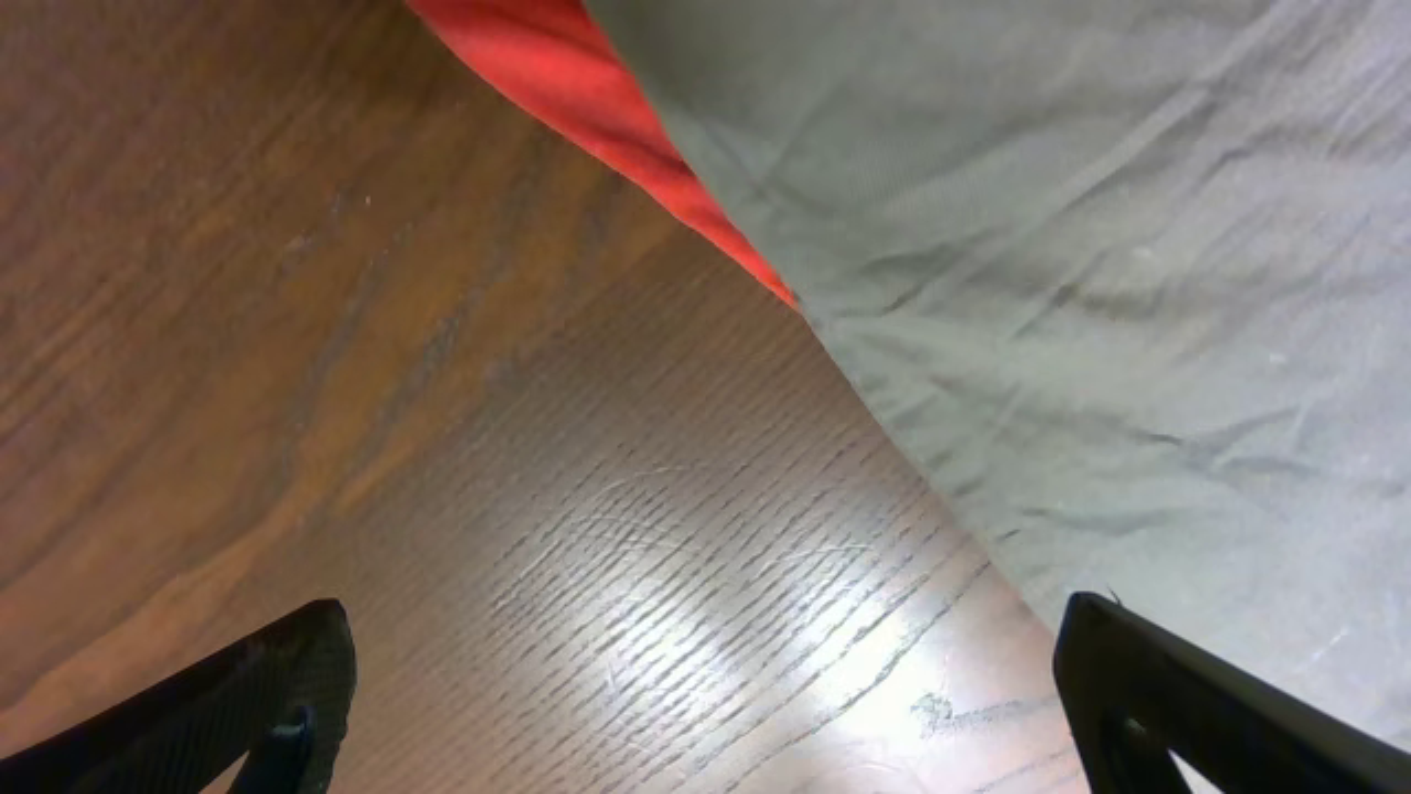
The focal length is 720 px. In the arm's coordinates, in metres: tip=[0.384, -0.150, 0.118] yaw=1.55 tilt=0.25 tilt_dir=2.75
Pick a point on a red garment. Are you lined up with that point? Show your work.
Red garment: at (532, 43)
Where the gripper would land: (662, 428)
Offset right in the picture ≈ -0.034 m
Offset up in the picture ≈ 0.105 m
Picture right, in the arm's axes = (cos(yaw), sin(yaw)) = (cos(1.55), sin(1.55)) = (0.021, 1.000)
Picture up, in the arm's axes = (-sin(yaw), cos(yaw)) = (-1.000, 0.021)
Move = offset right · picture right + offset up · picture up = -0.034 · (0.021, 1.000) + 0.105 · (-1.000, 0.021) = (-0.106, -0.032) m
New position = tip + move = (0.384, -0.150) + (-0.106, -0.032) = (0.278, -0.182) m
Length of the move = √((-0.106)² + (-0.032)²) = 0.111 m
Lined up (within 0.02 m)? 0.111 ≥ 0.02, so no
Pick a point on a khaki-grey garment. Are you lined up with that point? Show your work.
Khaki-grey garment: at (1065, 195)
Where the gripper would land: (662, 428)
Offset right in the picture ≈ 0.108 m
Offset up in the picture ≈ 0.069 m
Picture right, in the arm's axes = (cos(yaw), sin(yaw)) = (cos(1.55), sin(1.55)) = (0.021, 1.000)
Picture up, in the arm's axes = (-sin(yaw), cos(yaw)) = (-1.000, 0.021)
Move = offset right · picture right + offset up · picture up = 0.108 · (0.021, 1.000) + 0.069 · (-1.000, 0.021) = (-0.067, 0.109) m
New position = tip + move = (0.384, -0.150) + (-0.067, 0.109) = (0.317, -0.041) m
Length of the move = √((-0.067)² + 0.109²) = 0.128 m
Lined up (within 0.02 m)? 0.128 ≥ 0.02, so no
